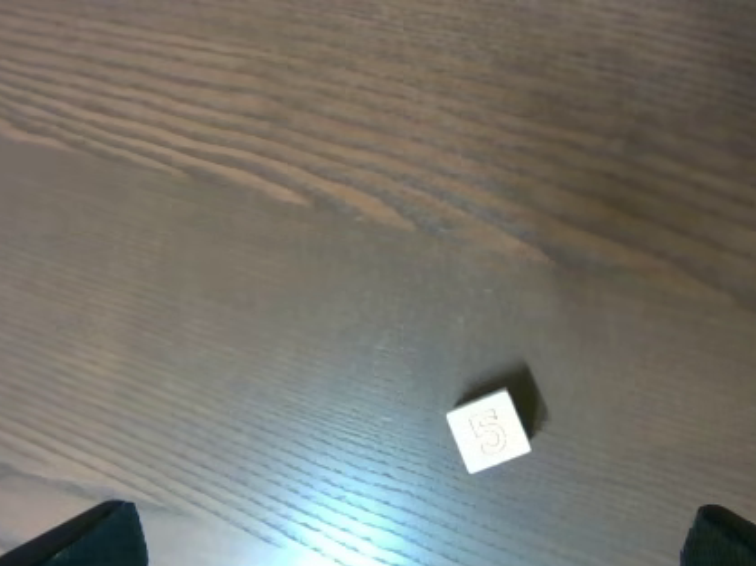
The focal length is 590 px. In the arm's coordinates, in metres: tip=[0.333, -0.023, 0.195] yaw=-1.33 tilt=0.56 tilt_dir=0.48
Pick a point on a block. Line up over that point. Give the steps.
Block: at (489, 433)
Where the gripper would land: (463, 432)
Offset right in the picture ~ 0.012 m
Offset up in the picture ~ 0.000 m
Picture right, in the arm's axes = (cos(yaw), sin(yaw)) = (cos(-1.33), sin(-1.33)) = (0.238, -0.971)
Picture up, in the arm's axes = (-sin(yaw), cos(yaw)) = (0.971, 0.238)
Move = offset right * picture right + offset up * picture up = 0.012 * (0.238, -0.971) + 0.000 * (0.971, 0.238) = (0.003, -0.012) m
New position = tip + move = (0.333, -0.023) + (0.003, -0.012) = (0.336, -0.035) m
Distance to move = sqrt(0.003**2 + (-0.012)**2) = 0.012 m
Lined up before moving (within 0.02 m)? 0.012 < 0.02, so yes
